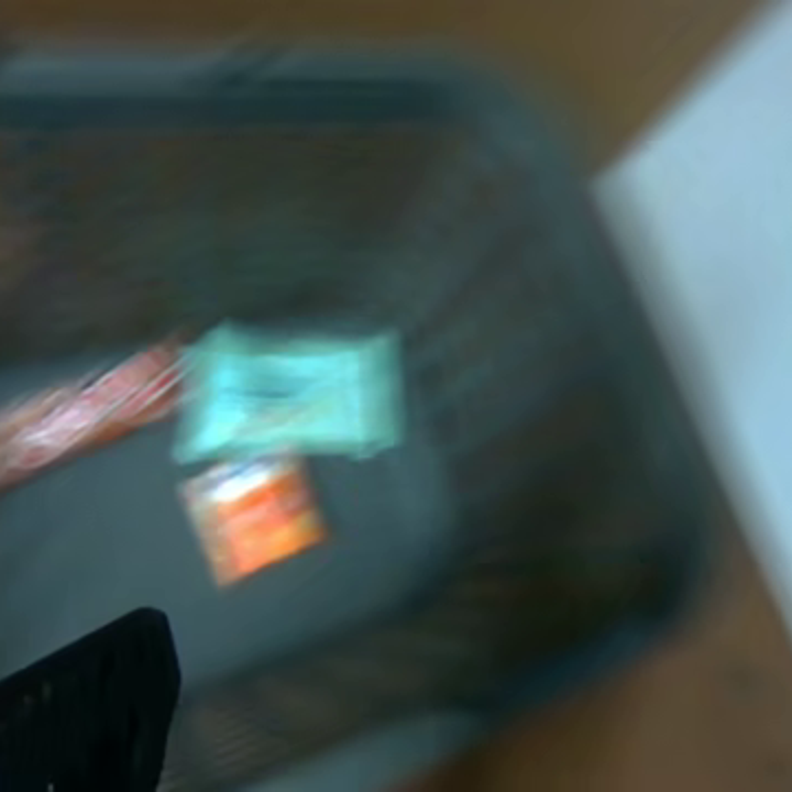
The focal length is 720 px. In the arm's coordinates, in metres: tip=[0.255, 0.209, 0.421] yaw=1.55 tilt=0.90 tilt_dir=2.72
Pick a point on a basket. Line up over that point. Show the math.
Basket: at (71, 201)
Going straight down, the gripper lands at: (208, 650)
Gap right in the picture ~ -0.100 m
Gap up in the picture ~ 0.187 m
Picture right, in the arm's axes = (cos(yaw), sin(yaw)) = (cos(1.55), sin(1.55)) = (0.021, 1.000)
Picture up, in the arm's axes = (-sin(yaw), cos(yaw)) = (-1.000, 0.021)
Move = gap right * picture right + gap up * picture up = -0.100 * (0.021, 1.000) + 0.187 * (-1.000, 0.021) = (-0.189, -0.096) m
Target = tip + move = (0.255, 0.209) + (-0.189, -0.096) = (0.066, 0.113) m
Distance to move = sqrt((-0.189)**2 + (-0.096)**2) = 0.212 m
Lined up before the move (within 0.02 m)? 0.212 >= 0.02, so no
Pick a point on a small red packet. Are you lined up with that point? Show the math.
Small red packet: at (247, 498)
Going straight down, the gripper lands at: (208, 650)
Gap right in the picture ~ 0.011 m
Gap up in the picture ~ 0.098 m
Picture right, in the arm's axes = (cos(yaw), sin(yaw)) = (cos(1.55), sin(1.55)) = (0.021, 1.000)
Picture up, in the arm's axes = (-sin(yaw), cos(yaw)) = (-1.000, 0.021)
Move = gap right * picture right + gap up * picture up = 0.011 * (0.021, 1.000) + 0.098 * (-1.000, 0.021) = (-0.098, 0.013) m
Target = tip + move = (0.255, 0.209) + (-0.098, 0.013) = (0.157, 0.222) m
Distance to move = sqrt((-0.098)**2 + 0.013**2) = 0.099 m
Lined up (within 0.02 m)? 0.099 >= 0.02, so no
